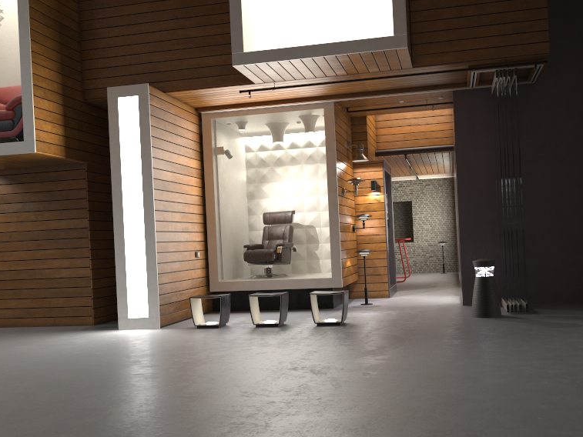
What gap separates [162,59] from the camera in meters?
9.14

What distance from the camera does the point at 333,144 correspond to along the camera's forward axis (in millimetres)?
9862

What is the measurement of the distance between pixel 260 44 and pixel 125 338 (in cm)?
396

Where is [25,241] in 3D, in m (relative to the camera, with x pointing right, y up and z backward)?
(-3.71, -0.33, -9.56)

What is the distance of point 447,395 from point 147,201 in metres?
5.38

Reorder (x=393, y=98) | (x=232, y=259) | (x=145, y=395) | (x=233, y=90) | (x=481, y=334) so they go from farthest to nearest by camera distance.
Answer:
1. (x=232, y=259)
2. (x=393, y=98)
3. (x=233, y=90)
4. (x=481, y=334)
5. (x=145, y=395)

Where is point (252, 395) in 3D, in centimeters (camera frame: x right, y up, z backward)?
(-25, -117, -446)

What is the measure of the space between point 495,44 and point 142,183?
4.62m

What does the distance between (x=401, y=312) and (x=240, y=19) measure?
423cm

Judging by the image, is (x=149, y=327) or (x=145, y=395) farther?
(x=149, y=327)

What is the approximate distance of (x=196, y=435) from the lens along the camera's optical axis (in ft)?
11.8

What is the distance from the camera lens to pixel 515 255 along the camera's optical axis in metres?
8.48

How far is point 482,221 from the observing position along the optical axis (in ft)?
31.1

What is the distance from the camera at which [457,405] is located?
393cm

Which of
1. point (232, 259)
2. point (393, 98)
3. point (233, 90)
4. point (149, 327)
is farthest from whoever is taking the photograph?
point (232, 259)

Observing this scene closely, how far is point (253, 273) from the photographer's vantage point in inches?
465

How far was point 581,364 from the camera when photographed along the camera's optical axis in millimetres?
4948

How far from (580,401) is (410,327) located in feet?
11.9

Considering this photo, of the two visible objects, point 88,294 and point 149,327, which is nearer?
point 149,327

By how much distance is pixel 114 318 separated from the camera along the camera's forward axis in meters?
9.84

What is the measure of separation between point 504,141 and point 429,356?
3737 millimetres

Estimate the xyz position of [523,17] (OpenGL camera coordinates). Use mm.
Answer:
(2734, 2372, -8086)

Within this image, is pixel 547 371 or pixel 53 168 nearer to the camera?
pixel 547 371
